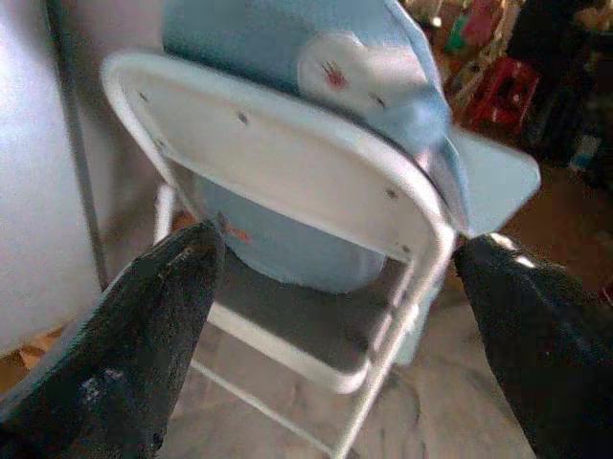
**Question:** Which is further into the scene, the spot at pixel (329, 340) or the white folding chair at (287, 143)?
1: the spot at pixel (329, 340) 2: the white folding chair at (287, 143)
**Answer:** 1

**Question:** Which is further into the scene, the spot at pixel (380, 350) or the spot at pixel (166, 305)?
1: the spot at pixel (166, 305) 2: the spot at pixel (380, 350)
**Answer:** 2

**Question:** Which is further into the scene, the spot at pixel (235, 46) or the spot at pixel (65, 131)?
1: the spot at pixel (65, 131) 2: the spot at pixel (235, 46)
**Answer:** 1

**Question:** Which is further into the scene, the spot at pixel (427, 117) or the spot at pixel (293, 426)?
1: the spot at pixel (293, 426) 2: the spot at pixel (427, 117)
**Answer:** 1

